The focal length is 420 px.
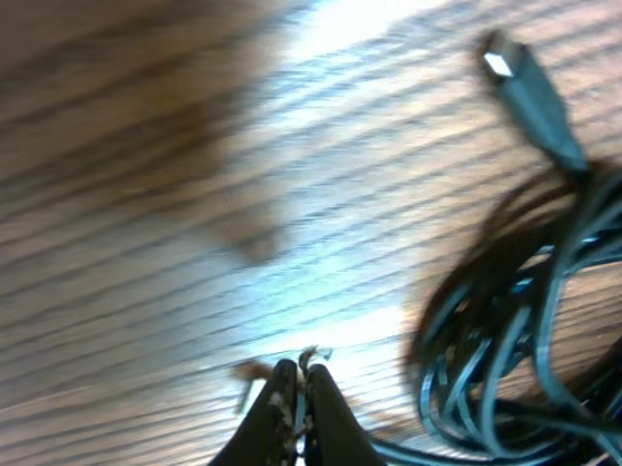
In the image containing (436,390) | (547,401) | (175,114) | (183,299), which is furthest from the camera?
(547,401)

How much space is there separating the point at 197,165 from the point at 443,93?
59mm

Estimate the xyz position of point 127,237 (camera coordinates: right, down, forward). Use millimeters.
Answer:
(-43, 1, 98)

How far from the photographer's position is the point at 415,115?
99 millimetres

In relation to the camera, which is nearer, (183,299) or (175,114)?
(175,114)

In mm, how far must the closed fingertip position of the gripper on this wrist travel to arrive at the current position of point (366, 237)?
41

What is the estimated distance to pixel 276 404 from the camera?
0.071 m

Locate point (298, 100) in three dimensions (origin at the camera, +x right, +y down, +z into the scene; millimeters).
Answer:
(-3, -29, 91)

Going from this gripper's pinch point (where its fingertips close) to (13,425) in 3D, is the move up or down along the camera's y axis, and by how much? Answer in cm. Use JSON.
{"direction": "down", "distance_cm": 2.1}

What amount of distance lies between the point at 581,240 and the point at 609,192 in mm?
16

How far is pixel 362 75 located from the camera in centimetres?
9.2

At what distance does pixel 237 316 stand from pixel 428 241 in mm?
57

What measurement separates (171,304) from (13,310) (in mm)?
37

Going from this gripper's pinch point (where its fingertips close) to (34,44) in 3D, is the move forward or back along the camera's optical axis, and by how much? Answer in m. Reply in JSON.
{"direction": "back", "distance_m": 0.019}

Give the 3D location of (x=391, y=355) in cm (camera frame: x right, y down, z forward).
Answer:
(2.7, 4.1, 13.9)

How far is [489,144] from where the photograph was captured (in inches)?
4.22

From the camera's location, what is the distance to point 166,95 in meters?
0.085

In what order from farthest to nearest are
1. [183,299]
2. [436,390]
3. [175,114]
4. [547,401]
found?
[547,401], [436,390], [183,299], [175,114]

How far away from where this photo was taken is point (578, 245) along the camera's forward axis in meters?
0.115

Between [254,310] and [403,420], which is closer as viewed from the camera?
[254,310]

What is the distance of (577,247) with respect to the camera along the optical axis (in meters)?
0.116

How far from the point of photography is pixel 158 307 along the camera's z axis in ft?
0.361

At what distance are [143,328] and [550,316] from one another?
0.365 feet

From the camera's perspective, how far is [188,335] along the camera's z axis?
0.383 feet

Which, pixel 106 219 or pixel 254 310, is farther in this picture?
pixel 254 310

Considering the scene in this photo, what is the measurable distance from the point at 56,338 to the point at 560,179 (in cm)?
14.3

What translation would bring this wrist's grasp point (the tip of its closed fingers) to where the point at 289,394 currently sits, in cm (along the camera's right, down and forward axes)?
(-0.2, -0.5, -1.9)
